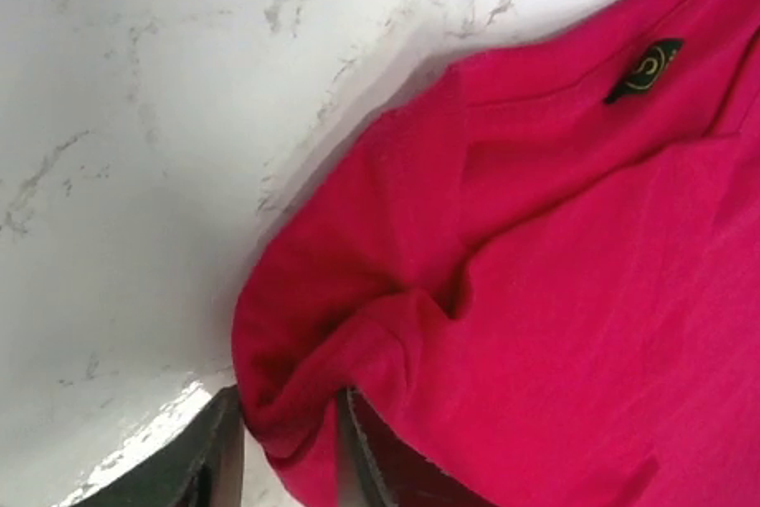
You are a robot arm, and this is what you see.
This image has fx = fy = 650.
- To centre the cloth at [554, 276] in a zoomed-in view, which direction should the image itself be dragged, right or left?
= left
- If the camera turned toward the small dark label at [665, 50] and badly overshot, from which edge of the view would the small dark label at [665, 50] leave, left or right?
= left
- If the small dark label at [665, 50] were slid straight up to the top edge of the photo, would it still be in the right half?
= yes
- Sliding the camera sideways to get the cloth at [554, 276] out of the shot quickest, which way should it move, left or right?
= left
